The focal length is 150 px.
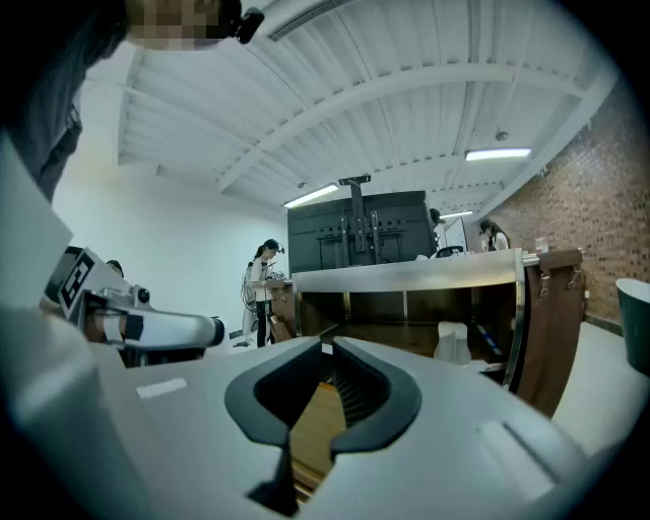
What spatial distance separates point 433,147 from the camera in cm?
189.5

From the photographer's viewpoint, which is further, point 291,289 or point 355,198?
point 355,198

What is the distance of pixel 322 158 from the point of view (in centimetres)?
222.7

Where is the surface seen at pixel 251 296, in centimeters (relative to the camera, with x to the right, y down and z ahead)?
(-87.4, 41.7, 166.6)

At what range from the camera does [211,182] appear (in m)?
2.29

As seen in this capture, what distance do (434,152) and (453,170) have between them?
804 millimetres

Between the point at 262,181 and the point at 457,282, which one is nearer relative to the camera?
the point at 457,282

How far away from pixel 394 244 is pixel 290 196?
287.6cm

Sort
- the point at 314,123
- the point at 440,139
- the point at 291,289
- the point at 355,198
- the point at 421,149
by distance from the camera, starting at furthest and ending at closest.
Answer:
the point at 421,149
the point at 440,139
the point at 314,123
the point at 355,198
the point at 291,289

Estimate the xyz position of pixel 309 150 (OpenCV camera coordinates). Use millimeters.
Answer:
(-255, -1645, 2010)

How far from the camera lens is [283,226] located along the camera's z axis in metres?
3.67

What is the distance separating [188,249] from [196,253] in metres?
0.15

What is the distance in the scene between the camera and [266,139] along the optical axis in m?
1.64

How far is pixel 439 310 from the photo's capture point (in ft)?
2.12

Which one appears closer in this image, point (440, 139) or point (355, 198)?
point (355, 198)

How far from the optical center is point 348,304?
3.054 feet

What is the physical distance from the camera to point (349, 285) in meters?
0.47

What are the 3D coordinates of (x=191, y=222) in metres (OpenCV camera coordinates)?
(-2.231, -0.622, 2.026)

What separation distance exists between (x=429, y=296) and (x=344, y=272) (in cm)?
52.3

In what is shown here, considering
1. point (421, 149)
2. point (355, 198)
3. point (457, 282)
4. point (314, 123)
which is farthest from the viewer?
point (421, 149)

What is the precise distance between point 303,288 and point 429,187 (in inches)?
159.87

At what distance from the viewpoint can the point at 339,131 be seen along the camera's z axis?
169.0 cm

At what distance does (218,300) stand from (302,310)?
245.7cm
